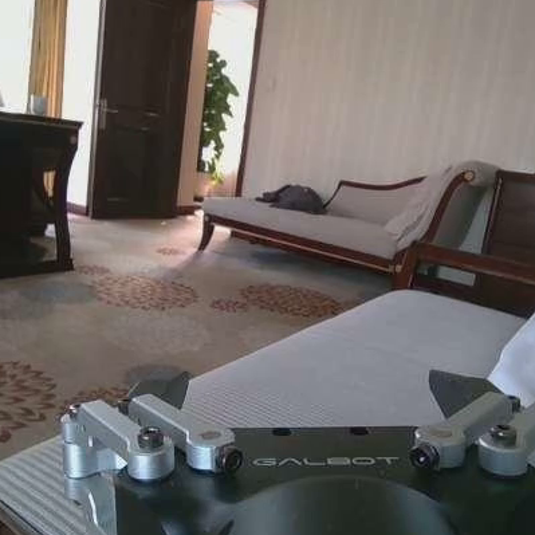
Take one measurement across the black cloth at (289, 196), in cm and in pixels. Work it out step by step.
Actual span ≈ 45.9 cm
Endpoints: (265, 193), (322, 202)
Span in the image = √((322 - 265)² + (202 - 193)²) = 58 px
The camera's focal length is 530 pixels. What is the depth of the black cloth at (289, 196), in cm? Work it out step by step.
Distance = focal length · actual span / span in the image = 530 · 45.9 / 58 = 419.4 cm
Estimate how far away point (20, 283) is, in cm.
259.3
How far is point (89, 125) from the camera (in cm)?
435.8
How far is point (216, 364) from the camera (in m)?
1.993
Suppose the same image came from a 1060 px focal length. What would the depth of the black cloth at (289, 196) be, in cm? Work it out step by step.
Distance = focal length · actual span / span in the image = 1060 · 45.9 / 58 = 838.9 cm
